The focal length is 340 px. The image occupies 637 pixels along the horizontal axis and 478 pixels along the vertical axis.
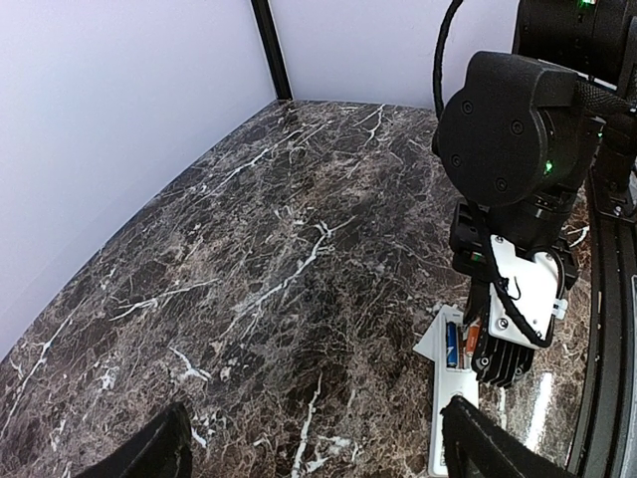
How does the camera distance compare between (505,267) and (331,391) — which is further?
(331,391)

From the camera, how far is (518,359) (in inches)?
6.41

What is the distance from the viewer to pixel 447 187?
1.484 feet

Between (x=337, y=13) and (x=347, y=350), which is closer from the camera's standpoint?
(x=347, y=350)

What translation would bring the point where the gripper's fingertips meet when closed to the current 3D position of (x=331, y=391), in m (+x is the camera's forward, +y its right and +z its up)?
(0.196, 0.017, -0.083)

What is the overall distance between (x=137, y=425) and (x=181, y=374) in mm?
77

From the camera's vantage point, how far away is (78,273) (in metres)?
0.495

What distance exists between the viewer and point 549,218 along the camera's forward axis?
0.180m

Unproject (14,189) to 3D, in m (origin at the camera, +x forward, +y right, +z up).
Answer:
(0.399, -0.473, 0.081)

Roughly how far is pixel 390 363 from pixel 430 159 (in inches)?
13.40

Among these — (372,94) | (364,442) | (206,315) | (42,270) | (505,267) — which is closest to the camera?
(505,267)

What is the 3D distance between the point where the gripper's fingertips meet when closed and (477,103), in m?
0.143

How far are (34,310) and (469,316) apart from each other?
0.652m

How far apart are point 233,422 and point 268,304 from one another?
0.453 feet

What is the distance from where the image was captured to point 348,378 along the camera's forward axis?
294 mm

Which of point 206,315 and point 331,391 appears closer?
point 331,391

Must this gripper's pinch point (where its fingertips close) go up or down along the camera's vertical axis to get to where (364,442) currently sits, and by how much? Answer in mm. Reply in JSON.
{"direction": "down", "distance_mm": 115}

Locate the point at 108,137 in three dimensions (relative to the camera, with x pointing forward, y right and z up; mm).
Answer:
(529, -366, 186)

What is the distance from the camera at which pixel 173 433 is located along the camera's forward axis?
0.080 metres

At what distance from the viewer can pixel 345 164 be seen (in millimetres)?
541

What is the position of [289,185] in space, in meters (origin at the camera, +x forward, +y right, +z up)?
(0.531, -0.033, 0.085)

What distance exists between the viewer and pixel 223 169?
2.032 ft

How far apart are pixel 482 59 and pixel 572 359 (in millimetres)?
286

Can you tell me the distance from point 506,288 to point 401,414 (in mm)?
154

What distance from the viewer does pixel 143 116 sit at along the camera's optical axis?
57.8 cm

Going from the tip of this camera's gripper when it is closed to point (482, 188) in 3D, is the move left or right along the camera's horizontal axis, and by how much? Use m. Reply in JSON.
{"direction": "right", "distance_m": 0.078}

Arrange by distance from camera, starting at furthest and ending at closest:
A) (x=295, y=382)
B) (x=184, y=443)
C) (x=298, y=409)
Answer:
(x=295, y=382)
(x=298, y=409)
(x=184, y=443)
